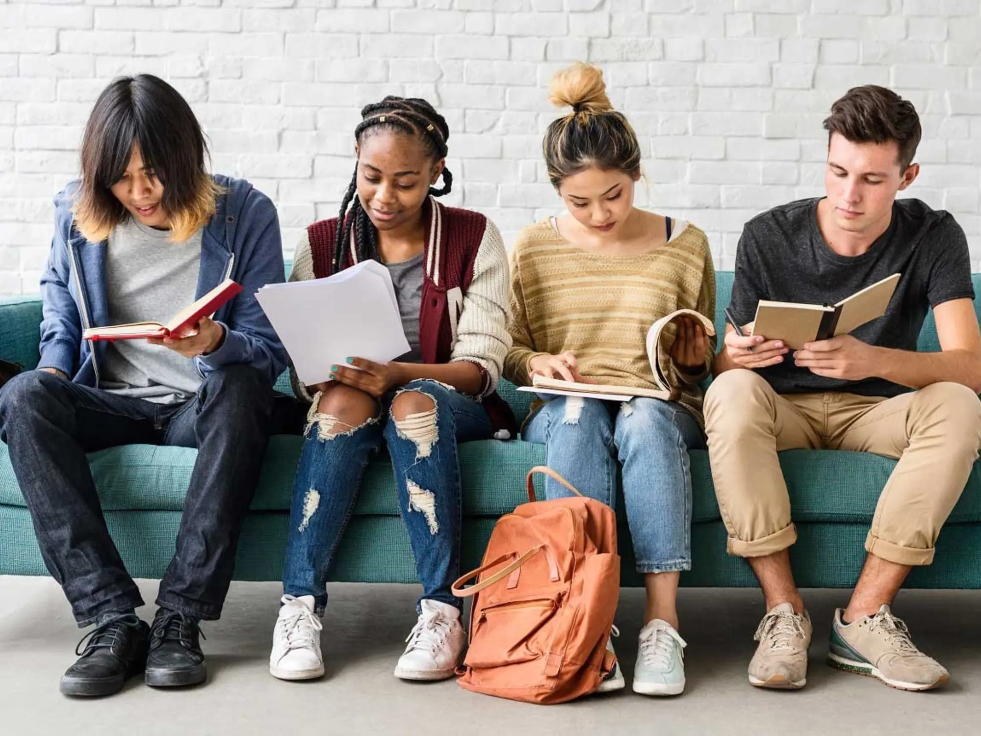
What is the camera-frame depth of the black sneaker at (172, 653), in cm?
186.3
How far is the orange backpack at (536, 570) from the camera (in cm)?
178.5
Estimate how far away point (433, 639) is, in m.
1.90
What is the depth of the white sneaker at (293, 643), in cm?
189.7
